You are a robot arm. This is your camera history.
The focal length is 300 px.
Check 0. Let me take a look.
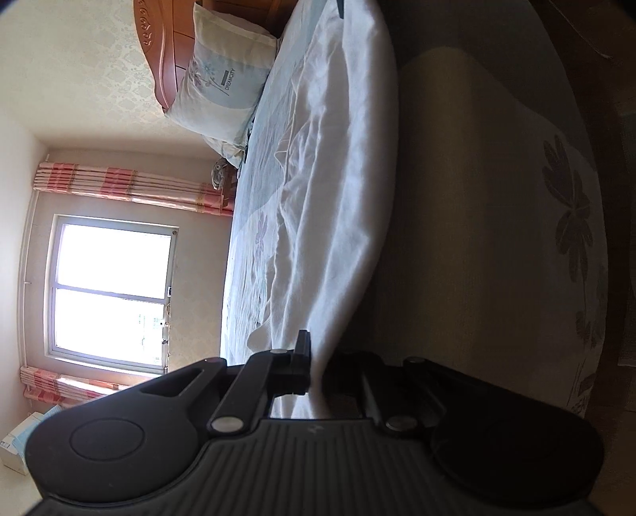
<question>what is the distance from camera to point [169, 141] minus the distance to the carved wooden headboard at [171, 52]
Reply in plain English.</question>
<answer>Along the optical axis, point [169, 141] is offset behind the carved wooden headboard at [171, 52] by 1.16 meters.</answer>
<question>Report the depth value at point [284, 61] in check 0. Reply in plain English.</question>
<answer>Point [284, 61] in check 0 appears at a camera distance of 0.59 meters.</answer>
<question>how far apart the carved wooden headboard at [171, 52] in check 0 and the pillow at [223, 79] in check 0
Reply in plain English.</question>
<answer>The 3D distance between the carved wooden headboard at [171, 52] in check 0 and the pillow at [223, 79] in check 0 comes to 0.50 meters.</answer>
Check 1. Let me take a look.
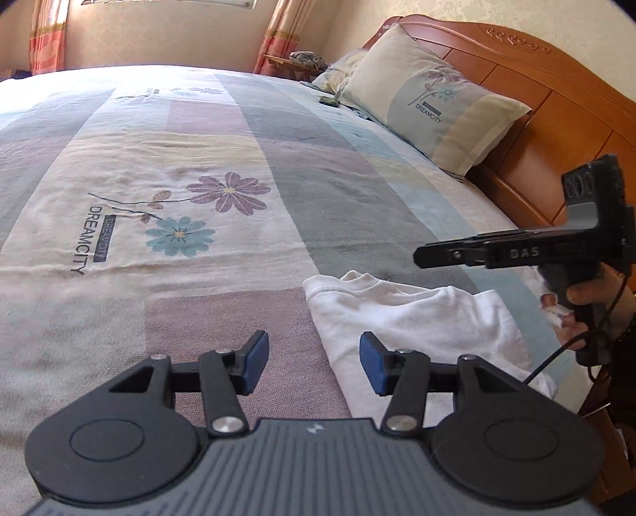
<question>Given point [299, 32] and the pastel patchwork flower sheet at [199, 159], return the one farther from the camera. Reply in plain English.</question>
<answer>Comparing the pastel patchwork flower sheet at [199, 159] and point [299, 32], the more distant object is point [299, 32].</answer>
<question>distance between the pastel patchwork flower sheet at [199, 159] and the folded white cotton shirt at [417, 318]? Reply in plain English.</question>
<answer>In the real scene, the pastel patchwork flower sheet at [199, 159] and the folded white cotton shirt at [417, 318] are separated by 0.36 meters, point to point.</answer>
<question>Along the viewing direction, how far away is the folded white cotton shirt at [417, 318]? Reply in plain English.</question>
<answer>As far as I can tell, the folded white cotton shirt at [417, 318] is 0.26 meters from the camera.</answer>
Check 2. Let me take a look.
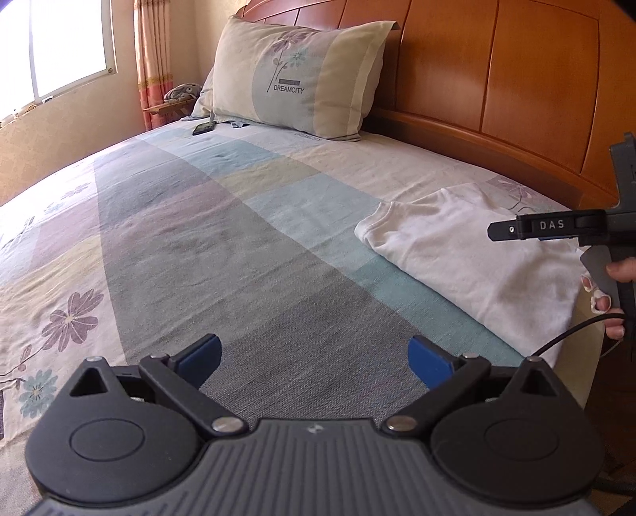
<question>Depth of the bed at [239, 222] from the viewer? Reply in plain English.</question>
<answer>The camera depth at the bed at [239, 222] is 0.41 meters.</answer>
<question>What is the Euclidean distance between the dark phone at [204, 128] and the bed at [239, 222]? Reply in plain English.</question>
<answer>A straight line from the dark phone at [204, 128] to the bed at [239, 222] would be 0.77 meters long.</answer>
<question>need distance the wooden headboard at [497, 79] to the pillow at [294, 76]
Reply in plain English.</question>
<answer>The estimated distance from the pillow at [294, 76] to the wooden headboard at [497, 79] is 0.50 meters.</answer>
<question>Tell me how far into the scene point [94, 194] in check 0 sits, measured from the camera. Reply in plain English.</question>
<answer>From where the picture was taken, point [94, 194] in check 0 is about 2.07 meters away.</answer>
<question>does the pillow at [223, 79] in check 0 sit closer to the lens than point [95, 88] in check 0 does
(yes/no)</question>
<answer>yes</answer>
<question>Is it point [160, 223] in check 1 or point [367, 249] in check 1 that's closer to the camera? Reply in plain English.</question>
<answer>Between point [160, 223] in check 1 and point [367, 249] in check 1, the one closer to the camera is point [160, 223] in check 1.</answer>
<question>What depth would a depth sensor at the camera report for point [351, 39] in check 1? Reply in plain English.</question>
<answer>Point [351, 39] in check 1 sits 1.66 meters from the camera.</answer>
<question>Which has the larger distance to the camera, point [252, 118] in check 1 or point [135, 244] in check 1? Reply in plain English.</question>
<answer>Depth comparison of point [252, 118] in check 1 and point [135, 244] in check 1: the farther is point [252, 118] in check 1.</answer>
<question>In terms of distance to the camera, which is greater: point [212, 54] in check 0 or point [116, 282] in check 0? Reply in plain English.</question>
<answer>As for point [212, 54] in check 0 and point [116, 282] in check 0, the farther away is point [116, 282] in check 0.</answer>
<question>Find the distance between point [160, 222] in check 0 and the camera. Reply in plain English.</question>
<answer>Looking through the camera, point [160, 222] in check 0 is about 2.42 meters away.</answer>
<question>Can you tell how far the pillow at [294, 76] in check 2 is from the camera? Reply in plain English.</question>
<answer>The range from the camera to the pillow at [294, 76] in check 2 is 0.65 meters.</answer>
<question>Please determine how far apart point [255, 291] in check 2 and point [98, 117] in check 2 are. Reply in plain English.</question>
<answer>The segment joining point [255, 291] in check 2 and point [98, 117] in check 2 has a length of 2.29 meters.</answer>
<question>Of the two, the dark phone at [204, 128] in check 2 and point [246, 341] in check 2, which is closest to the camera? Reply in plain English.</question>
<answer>In the depth comparison of the dark phone at [204, 128] in check 2 and point [246, 341] in check 2, the closer one is point [246, 341] in check 2.</answer>
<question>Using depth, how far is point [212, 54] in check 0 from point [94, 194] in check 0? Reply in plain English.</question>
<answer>The real-world distance between point [212, 54] in check 0 and point [94, 194] in check 0 is approximately 2.11 meters.</answer>
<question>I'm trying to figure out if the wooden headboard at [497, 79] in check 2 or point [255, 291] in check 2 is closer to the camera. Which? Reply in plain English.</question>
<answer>Of the wooden headboard at [497, 79] in check 2 and point [255, 291] in check 2, nearest the camera position is point [255, 291] in check 2.</answer>
